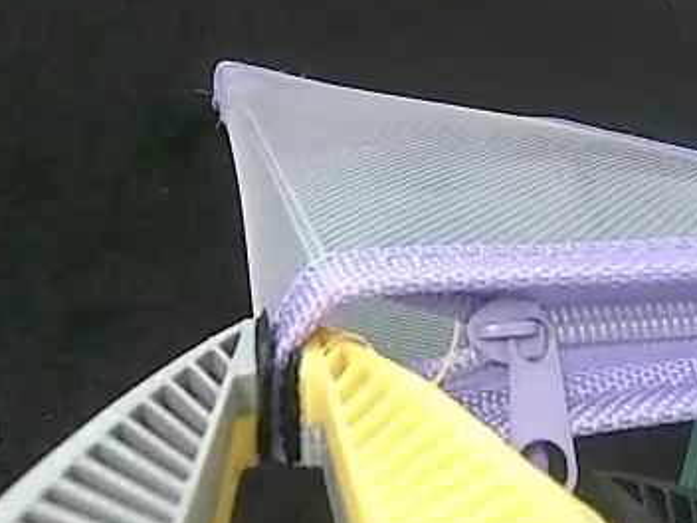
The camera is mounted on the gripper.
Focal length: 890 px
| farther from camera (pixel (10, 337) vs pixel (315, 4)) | Pixel (315, 4). |
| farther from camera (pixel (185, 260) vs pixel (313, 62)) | Pixel (313, 62). |
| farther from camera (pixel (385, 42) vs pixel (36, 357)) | Pixel (385, 42). |
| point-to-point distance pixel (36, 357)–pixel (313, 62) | 147 mm. |
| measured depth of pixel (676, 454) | 269 mm. |
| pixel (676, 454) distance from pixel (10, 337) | 195 mm. |
